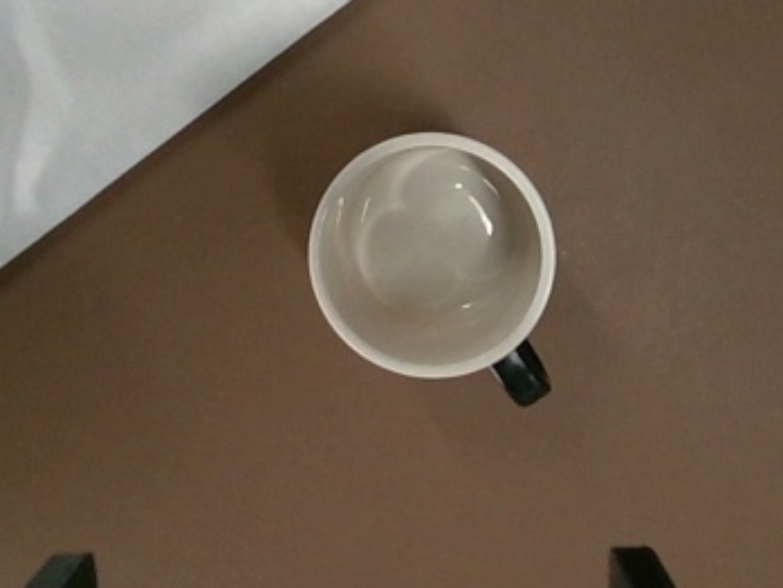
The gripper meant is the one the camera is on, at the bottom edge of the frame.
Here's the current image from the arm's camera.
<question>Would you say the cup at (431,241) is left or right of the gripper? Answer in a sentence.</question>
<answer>The side of the gripper that the cup at (431,241) is on is the right.</answer>
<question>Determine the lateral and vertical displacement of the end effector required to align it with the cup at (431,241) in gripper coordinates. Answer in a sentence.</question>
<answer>In the gripper frame, pointing the fingers straight at the cup at (431,241) calls for a shift of 2.2 centimetres to the right and 3.3 centimetres up.</answer>
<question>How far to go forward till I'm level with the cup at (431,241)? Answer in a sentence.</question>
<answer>The forward distance from the fingertips along the tool axis to the cup at (431,241) is 25.6 centimetres.</answer>
